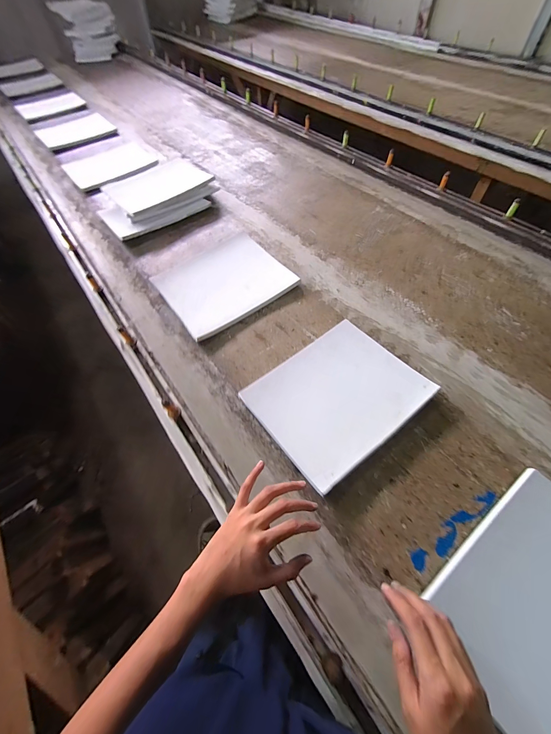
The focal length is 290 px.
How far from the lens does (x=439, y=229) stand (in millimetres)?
763

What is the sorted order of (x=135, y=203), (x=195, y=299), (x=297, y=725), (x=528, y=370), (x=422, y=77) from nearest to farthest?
(x=297, y=725) → (x=528, y=370) → (x=195, y=299) → (x=135, y=203) → (x=422, y=77)

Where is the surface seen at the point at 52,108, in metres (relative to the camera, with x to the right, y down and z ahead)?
(-1.004, -1.164, 1.324)

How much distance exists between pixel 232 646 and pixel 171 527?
88.1 centimetres

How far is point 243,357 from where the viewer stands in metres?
0.58

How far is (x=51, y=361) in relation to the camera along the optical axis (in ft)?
4.71

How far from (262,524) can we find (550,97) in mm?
1992

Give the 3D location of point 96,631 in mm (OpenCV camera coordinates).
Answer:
(-448, 663, 735)

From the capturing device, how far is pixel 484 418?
486 millimetres

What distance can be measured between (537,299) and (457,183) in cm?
76.5

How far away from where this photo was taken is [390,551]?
15.74 inches

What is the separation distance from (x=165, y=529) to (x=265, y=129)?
1.66 meters

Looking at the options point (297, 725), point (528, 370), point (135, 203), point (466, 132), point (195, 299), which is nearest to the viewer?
point (297, 725)

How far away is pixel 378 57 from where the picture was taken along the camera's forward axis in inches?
61.73

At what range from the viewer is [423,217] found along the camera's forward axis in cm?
79.4

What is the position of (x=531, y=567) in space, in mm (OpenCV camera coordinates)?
(321, 252, 370)

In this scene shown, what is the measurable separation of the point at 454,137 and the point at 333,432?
1.18 m

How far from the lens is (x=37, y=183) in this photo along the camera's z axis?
955 mm

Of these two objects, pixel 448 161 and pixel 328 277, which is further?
pixel 448 161

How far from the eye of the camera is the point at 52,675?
1.589 feet

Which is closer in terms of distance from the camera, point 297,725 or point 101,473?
point 297,725

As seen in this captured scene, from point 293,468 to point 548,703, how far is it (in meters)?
0.37

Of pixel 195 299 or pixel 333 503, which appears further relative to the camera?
pixel 195 299
